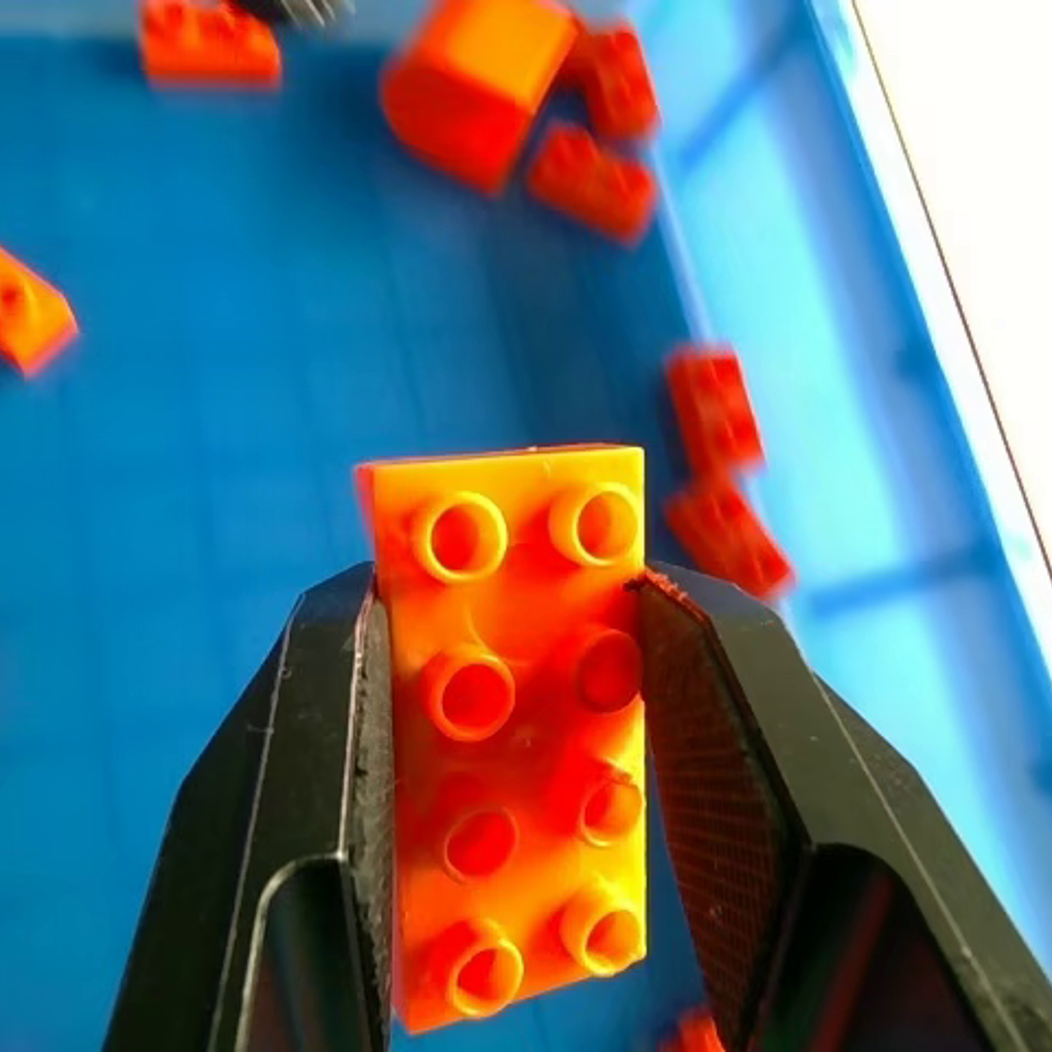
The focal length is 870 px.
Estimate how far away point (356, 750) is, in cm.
6.6
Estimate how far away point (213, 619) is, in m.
0.177
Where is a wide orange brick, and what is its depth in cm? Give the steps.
Pixel: (511, 759)
Opposite edges: (499, 453), (537, 996)
Span in the image = √((537 - 499)² + (996 - 453)²) = 544 px
Physical span ≈ 6.2 cm
Distance from the camera = focal length · physical span / span in the image = 870 · 6.2 / 544 = 9.9 cm
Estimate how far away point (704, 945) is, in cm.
7.7
